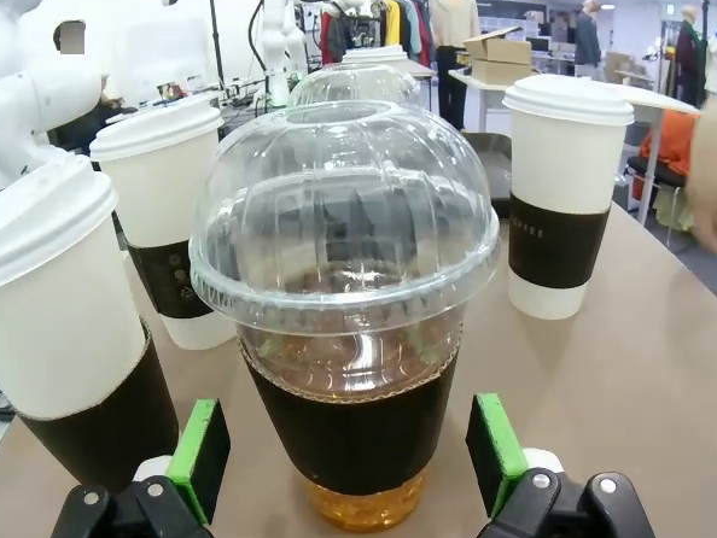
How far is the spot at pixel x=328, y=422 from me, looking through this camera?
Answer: approx. 0.119 m
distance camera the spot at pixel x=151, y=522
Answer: approx. 0.075 m
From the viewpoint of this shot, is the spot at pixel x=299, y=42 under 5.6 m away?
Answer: yes
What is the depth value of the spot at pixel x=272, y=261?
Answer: approx. 0.097 m
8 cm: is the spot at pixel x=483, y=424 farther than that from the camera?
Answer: yes
